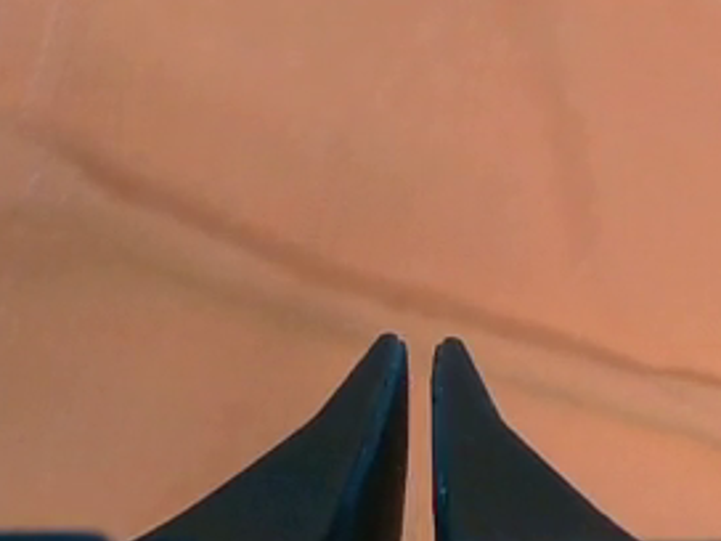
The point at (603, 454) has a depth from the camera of 0.278 meters.
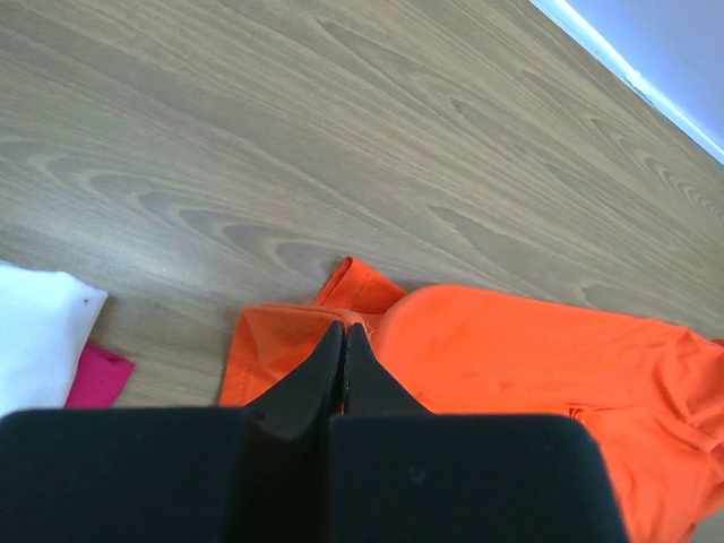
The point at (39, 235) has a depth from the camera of 0.237 meters.
